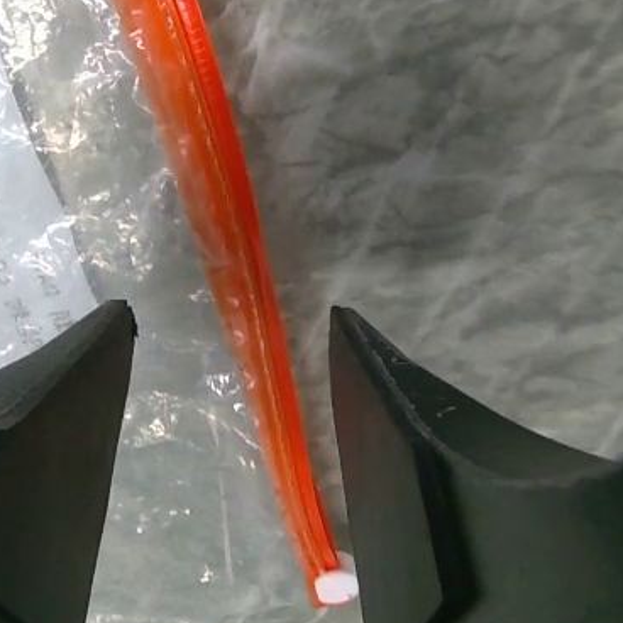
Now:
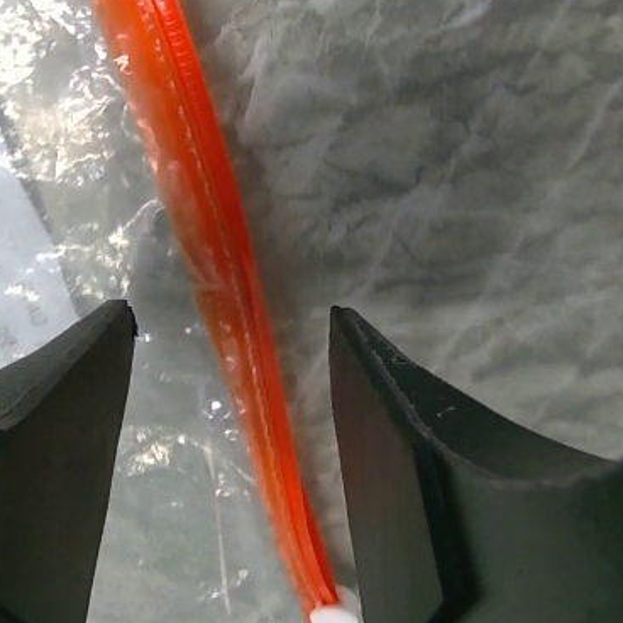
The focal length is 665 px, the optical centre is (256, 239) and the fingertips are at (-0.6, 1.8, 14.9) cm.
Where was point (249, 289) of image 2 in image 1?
[256, 263]
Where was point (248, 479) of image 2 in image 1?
[253, 448]
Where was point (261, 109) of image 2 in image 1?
[263, 80]
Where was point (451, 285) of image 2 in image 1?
[439, 246]
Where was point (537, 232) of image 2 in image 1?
[517, 194]
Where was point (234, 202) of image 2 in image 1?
[242, 177]
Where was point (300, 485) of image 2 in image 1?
[306, 453]
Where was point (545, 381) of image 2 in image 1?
[528, 338]
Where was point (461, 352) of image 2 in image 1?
[450, 312]
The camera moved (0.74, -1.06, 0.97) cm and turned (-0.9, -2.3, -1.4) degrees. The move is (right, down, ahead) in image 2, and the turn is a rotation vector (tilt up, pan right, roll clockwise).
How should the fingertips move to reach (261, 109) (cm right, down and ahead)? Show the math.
Match in image 1: (263, 80)
Lens distortion: small
Corrected for the turn = (263, 80) rotated by (0.9, 2.3, 1.4) degrees = (294, 69)
Parallax in y = 69 - 109 = -40 px
Pixels from centre = 69 - 239 = -170 px
Depth = (focal length * move down - pixels from centre * move ahead) / parallax = (665 * (-1.06) - (-170) * 0.97) / (-40) = (-704.9 - (-164.9)) / (-40) = -540 / (-40) = 13.5 cm
Right of the camera = (x - centre x) * depth / focal length = (261 - 256) * 13.5 / 665 = 0.1 cm
Down from the camera = (y - centre y) * depth / focal length = (109 - 239) * 13.5 / 665 = -2.6 cm
From the fingertips = (right, down, depth) - fingertips = (0.1, -2.6, 13.5) - (-0.6, 1.8, 14.9) = (0.7, -4.4, -1.4) cm
Between the fingers? no
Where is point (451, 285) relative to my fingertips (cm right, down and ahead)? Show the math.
Match in image 1: (439, 246)
Lens distortion: small
Corrected for the turn = (439, 246) rotated by (0.9, 2.3, 1.4) degrees = (468, 240)
Parallax in y = 240 - 285 = -45 px
Pixels from centre = 240 - 239 = 1 px
Depth = (focal length * move down - pixels from centre * move ahead) / parallax = (665 * (-1.06) - 1 * 0.97) / (-45) = (-704.9 - 0.97) / (-45) = -705.87 / (-45) = 15.7 cm
Right of the camera = (x - centre x) * depth / focal length = (451 - 256) * 15.7 / 665 = 4.6 cm
Down from the camera = (y - centre y) * depth / focal length = (285 - 239) * 15.7 / 665 = 1.1 cm
From the fingertips = (right, down, depth) - fingertips = (4.6, 1.1, 15.7) - (-0.6, 1.8, 14.9) = (5.2, -0.7, 0.8) cm
Between the fingers? no
